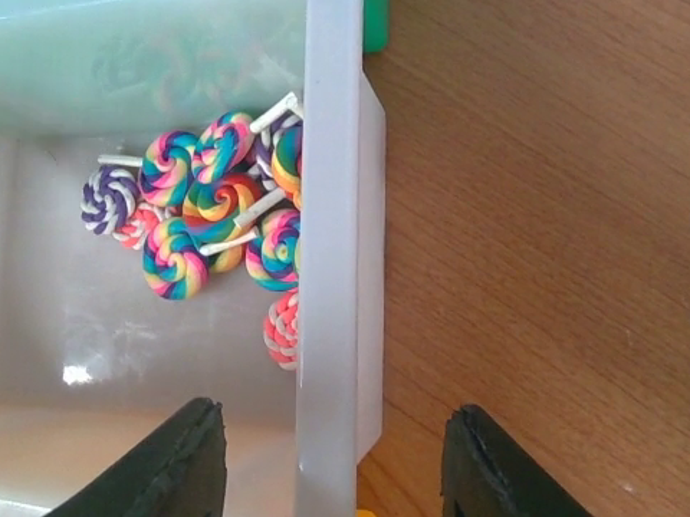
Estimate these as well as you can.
### Depth estimate for the spot at pixel (460,151), please.
About 0.174 meters

### Depth estimate for the white bin at pixel (332,106), please.
About 0.103 meters

### Depth estimate for the spot at pixel (81,246), please.
About 0.202 meters

### Depth estimate for the spot at pixel (38,141), please.
About 0.212 meters

### Depth estimate for the spot at pixel (329,36), please.
About 0.104 meters

### Depth estimate for the spot at pixel (237,22), please.
About 0.122 meters

